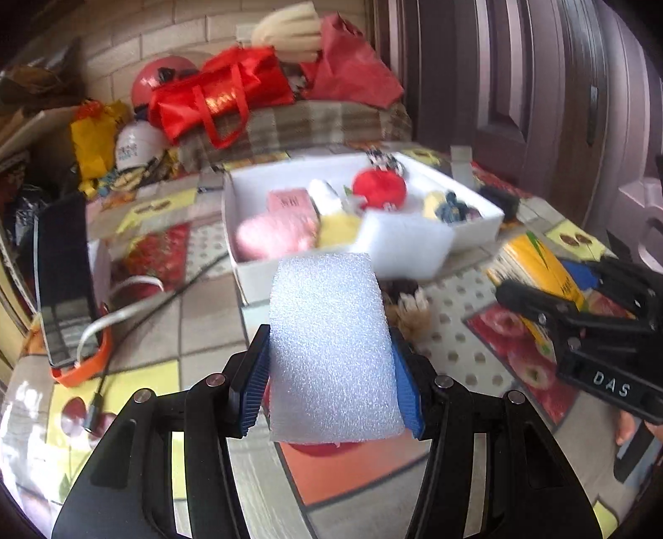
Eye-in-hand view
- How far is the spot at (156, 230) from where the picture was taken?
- 30.8 cm
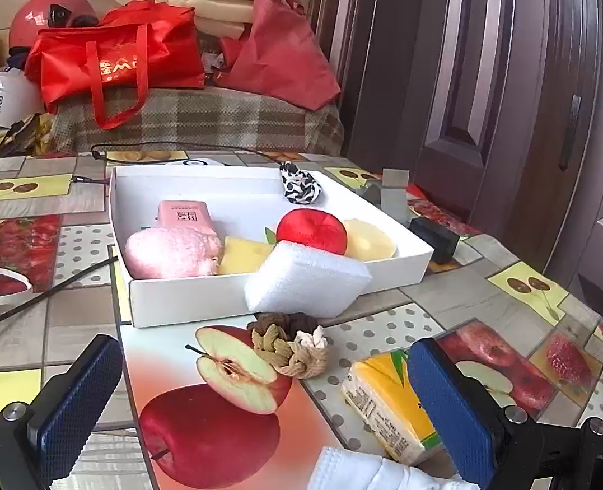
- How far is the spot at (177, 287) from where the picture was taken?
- 20.8 cm
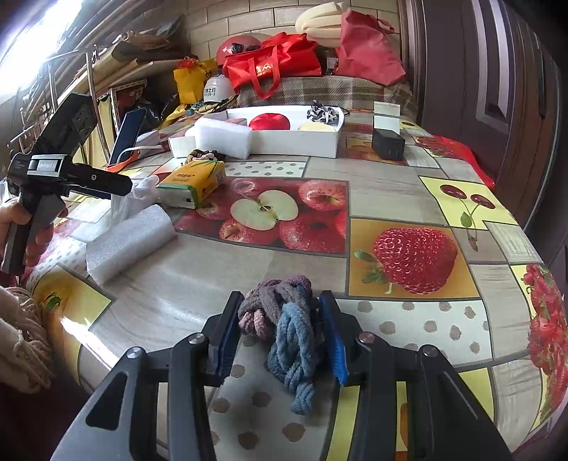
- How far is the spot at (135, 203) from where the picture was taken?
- 17.5 cm
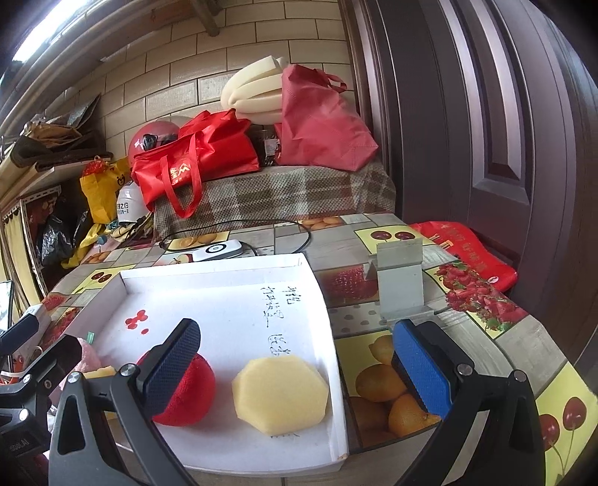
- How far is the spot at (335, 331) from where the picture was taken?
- 22.1 cm
